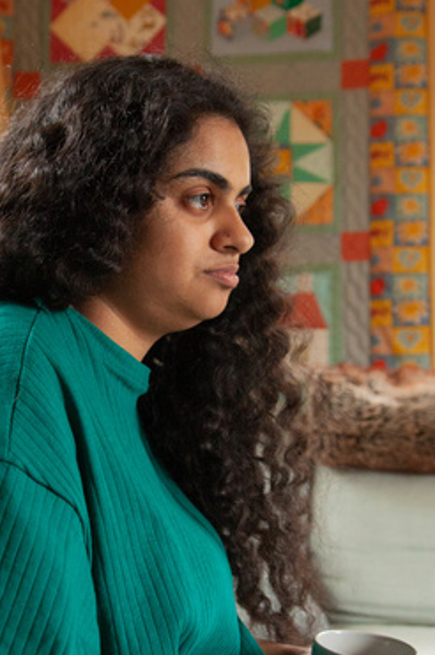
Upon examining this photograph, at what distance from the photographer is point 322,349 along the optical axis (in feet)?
9.55

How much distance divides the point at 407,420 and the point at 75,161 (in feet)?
3.99

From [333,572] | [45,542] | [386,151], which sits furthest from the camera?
[386,151]

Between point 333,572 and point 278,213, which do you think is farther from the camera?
point 333,572

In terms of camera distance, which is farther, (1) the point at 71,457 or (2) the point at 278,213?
(2) the point at 278,213

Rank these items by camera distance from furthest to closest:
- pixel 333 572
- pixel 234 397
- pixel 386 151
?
1. pixel 386 151
2. pixel 333 572
3. pixel 234 397

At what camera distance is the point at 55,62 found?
3121 mm

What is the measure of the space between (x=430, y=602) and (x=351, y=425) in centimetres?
40

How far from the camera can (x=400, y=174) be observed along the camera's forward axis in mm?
2986

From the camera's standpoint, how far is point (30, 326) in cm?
78

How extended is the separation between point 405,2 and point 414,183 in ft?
1.92

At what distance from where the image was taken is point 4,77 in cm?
288

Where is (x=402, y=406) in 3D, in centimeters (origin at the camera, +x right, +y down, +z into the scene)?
(40, 17, 198)

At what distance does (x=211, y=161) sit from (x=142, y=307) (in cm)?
17

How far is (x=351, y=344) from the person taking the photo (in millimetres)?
2909

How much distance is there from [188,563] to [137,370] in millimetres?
199

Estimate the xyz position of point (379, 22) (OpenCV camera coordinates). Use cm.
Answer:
(52, -98, 305)

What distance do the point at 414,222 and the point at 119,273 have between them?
2.19m

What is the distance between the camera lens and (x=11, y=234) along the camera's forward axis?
887 mm

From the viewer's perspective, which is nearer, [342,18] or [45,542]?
[45,542]

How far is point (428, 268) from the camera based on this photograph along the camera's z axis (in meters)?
2.97

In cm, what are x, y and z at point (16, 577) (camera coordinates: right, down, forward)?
(-14, 17, 62)

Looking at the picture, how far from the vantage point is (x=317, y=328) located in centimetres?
291
